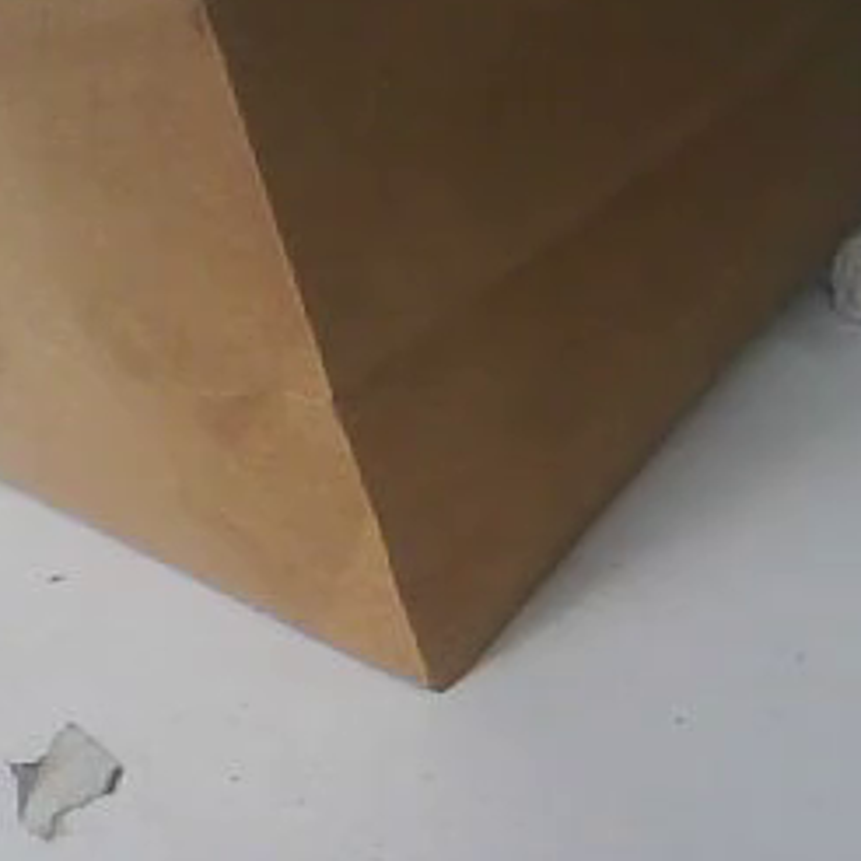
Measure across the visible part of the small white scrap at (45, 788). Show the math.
Real span ≈ 2.0 cm
Opposite edges: (14, 812), (101, 747)
Span in pixels = √((101 − 14)² + (812 − 747)²) = 109 px
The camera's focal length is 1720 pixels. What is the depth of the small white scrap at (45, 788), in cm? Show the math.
Depth = focal length × real span / span in pixels = 1720 × 2.0 / 109 = 31.6 cm
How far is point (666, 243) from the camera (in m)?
0.32
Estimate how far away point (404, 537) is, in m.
0.29
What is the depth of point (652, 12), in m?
0.29
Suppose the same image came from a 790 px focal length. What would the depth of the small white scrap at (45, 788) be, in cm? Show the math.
Depth = focal length × real span / span in pixels = 790 × 2.0 / 109 = 14.5 cm
